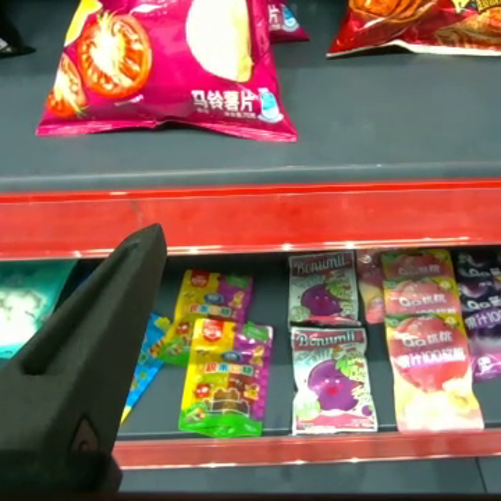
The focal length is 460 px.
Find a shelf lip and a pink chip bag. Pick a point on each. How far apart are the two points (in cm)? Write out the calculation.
Shelf lip: pixel (273, 217), depth ≈ 26.5 cm
Pink chip bag: pixel (167, 61), depth ≈ 26.1 cm
Difference across the image ≈ 10.8 cm
Depth difference = 26.5 - 26.1 = 0.4 cm
Total distance = √(difference across the image² + depth difference²) = √(10.8² + 0.4²) = 10.8 cm
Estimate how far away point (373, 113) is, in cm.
31.1
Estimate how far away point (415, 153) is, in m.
0.277
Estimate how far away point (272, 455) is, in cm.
60.5
